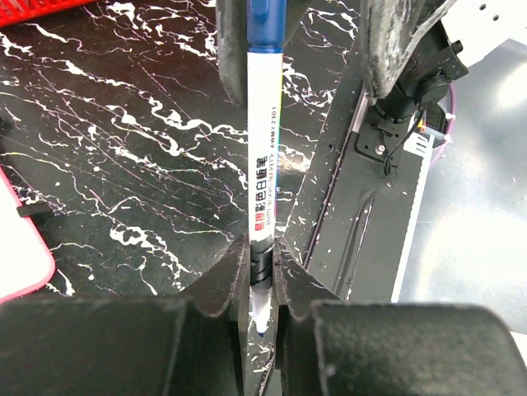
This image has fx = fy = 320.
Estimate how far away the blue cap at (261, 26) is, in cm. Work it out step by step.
True size ≈ 1.1 cm
Edges: (247, 26), (284, 26)
Size in pixels = 284 − 247 = 37 px
Depth = focal length × true size ÷ size in pixels = 320 × 1.1 ÷ 37 = 9.5 cm
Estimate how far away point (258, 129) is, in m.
0.103
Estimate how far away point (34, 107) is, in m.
0.420
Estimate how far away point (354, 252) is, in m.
0.430
